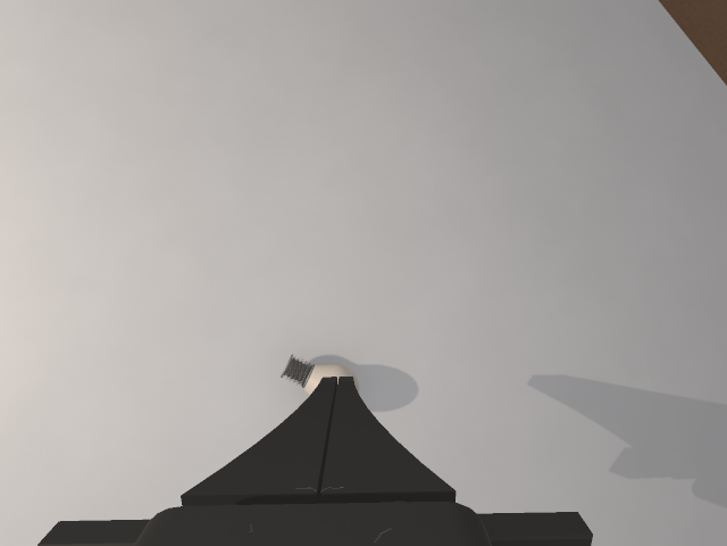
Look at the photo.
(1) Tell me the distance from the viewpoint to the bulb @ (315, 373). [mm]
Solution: 180
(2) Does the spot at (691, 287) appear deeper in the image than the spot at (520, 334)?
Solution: Yes.
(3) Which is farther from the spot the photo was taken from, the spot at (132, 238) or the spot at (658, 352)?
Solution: spot at (658, 352)
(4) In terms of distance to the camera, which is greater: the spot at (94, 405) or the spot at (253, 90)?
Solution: spot at (253, 90)
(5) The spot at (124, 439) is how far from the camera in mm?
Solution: 175
